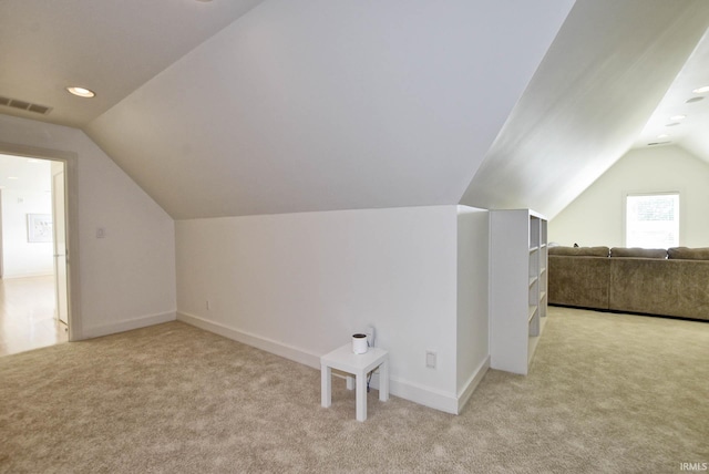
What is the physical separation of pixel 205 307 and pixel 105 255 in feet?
4.32

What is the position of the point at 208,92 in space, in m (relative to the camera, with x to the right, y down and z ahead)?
(-1.02, -1.01, 2.26)

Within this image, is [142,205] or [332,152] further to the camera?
[142,205]

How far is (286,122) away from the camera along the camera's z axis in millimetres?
2145

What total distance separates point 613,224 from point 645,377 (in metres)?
6.23

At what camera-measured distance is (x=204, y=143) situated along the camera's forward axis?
2750 mm

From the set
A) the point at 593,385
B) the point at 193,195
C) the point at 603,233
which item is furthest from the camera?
the point at 603,233

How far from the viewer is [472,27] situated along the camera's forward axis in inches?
52.8

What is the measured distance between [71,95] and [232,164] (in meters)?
1.44

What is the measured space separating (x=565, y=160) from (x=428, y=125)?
3025mm

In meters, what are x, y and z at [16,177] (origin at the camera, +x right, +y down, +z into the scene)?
(-7.46, -1.31, 7.12)

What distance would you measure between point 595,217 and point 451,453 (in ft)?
26.3

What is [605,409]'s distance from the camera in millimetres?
2152

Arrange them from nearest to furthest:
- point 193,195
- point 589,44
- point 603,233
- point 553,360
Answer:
point 589,44 < point 553,360 < point 193,195 < point 603,233

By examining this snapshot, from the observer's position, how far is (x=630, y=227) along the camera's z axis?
7375 millimetres

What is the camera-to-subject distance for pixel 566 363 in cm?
289

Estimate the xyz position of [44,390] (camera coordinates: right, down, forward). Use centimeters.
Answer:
(-239, 118, 249)

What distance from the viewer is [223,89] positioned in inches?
85.7

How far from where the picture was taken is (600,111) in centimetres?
314

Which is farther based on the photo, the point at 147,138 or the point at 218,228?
the point at 218,228

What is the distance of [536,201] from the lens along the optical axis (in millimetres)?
4609

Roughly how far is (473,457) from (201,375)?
2.16 metres
